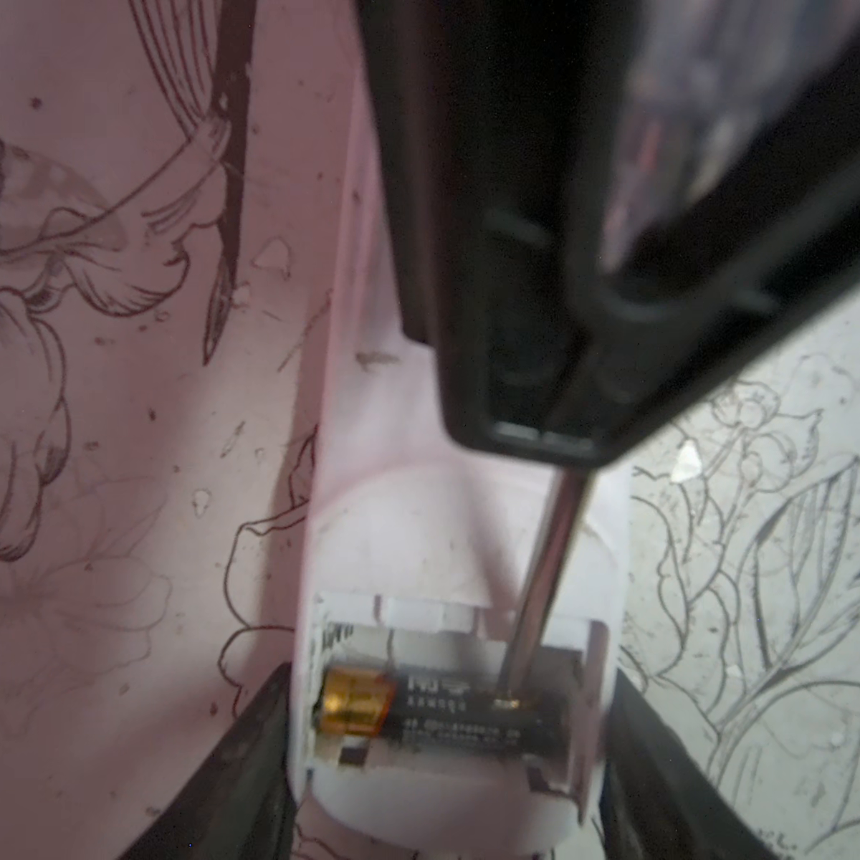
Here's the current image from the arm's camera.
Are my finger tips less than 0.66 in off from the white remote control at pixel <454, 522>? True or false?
false
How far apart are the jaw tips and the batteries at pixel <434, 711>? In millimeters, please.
The gap is 6 mm.
